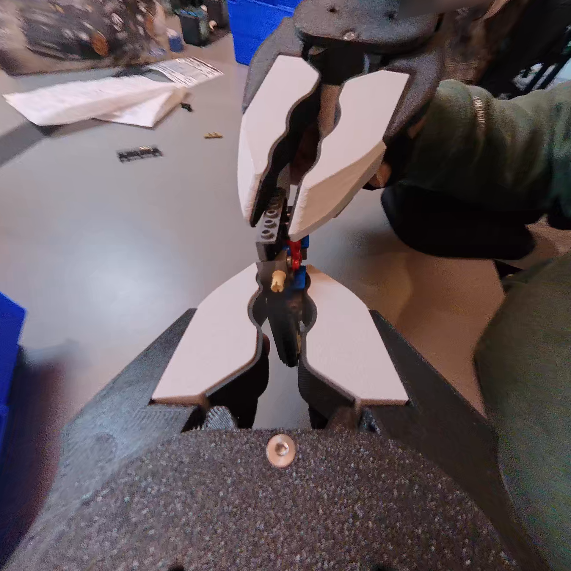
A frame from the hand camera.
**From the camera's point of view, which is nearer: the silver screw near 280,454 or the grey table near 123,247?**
silver screw

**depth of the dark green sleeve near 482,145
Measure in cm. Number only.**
22.4

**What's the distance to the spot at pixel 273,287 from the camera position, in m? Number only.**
0.099

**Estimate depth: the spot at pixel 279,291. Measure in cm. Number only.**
9.9

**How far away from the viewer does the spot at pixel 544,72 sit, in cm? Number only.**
237.8

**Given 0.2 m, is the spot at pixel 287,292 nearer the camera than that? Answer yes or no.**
yes

